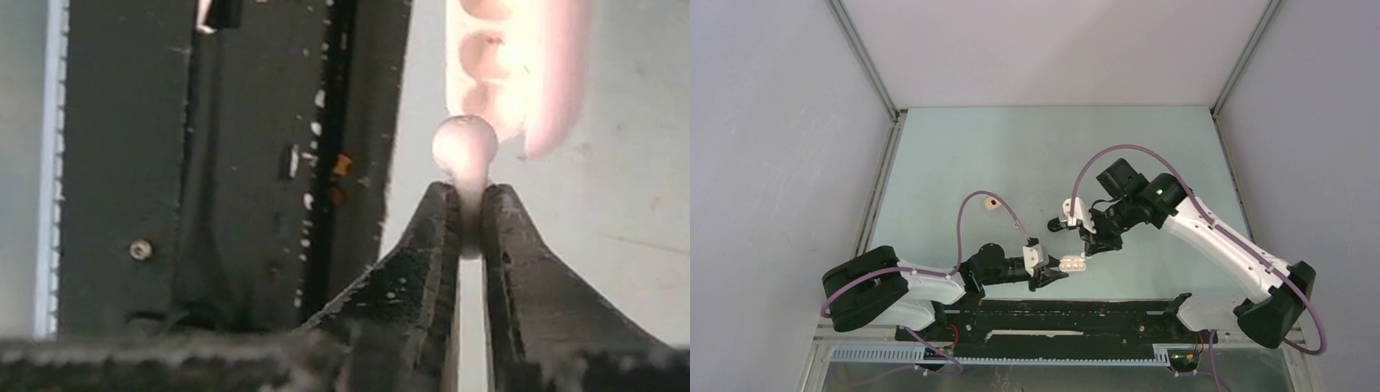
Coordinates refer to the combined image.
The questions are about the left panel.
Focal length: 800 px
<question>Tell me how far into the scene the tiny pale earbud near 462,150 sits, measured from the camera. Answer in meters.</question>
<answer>The distance from the camera to the tiny pale earbud near 462,150 is 0.148 m.</answer>
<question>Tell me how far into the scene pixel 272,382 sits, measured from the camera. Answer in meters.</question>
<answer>The distance from the camera to pixel 272,382 is 0.036 m.</answer>
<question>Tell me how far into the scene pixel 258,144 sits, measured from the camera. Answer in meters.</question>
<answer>The distance from the camera to pixel 258,144 is 0.362 m.</answer>
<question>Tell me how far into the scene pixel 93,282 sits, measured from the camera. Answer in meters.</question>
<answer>The distance from the camera to pixel 93,282 is 0.399 m.</answer>
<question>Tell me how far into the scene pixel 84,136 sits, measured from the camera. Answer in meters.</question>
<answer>The distance from the camera to pixel 84,136 is 0.381 m.</answer>
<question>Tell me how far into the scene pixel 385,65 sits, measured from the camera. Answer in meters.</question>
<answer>The distance from the camera to pixel 385,65 is 0.344 m.</answer>
